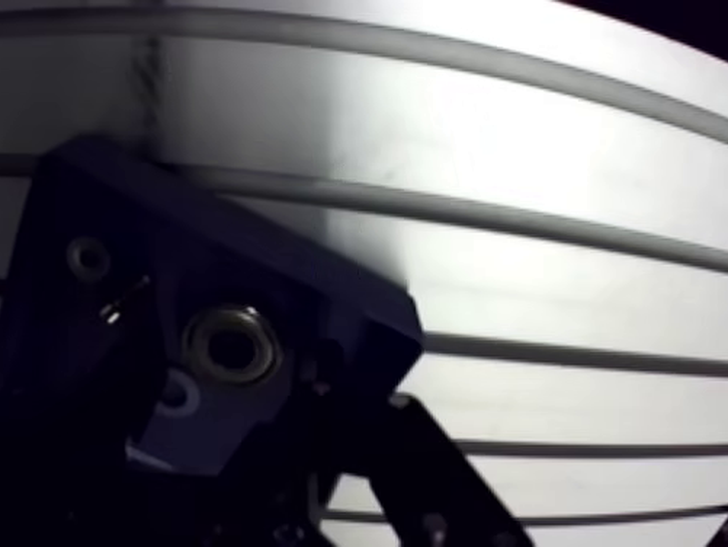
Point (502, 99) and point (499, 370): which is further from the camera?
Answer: point (499, 370)
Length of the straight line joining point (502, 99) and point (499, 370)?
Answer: 10 cm
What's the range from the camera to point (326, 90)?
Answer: 16 cm
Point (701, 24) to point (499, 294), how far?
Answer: 12 cm
